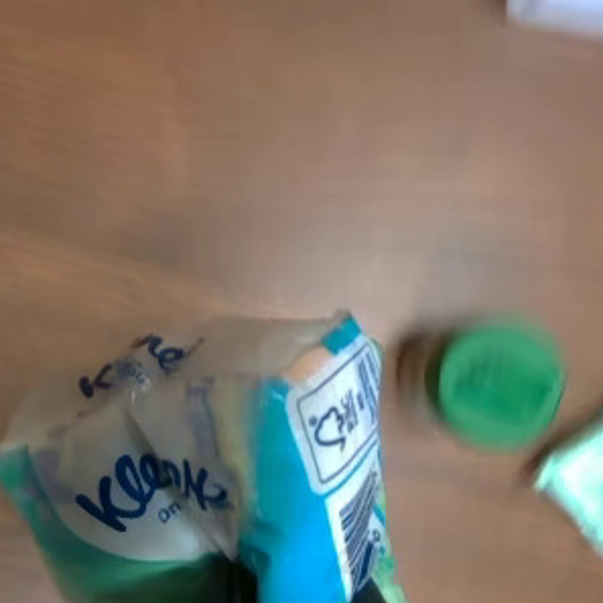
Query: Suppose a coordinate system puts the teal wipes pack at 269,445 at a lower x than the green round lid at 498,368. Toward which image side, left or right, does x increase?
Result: right
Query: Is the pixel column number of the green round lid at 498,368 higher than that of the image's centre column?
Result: yes
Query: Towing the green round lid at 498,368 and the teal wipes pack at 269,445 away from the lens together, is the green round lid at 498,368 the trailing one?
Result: no
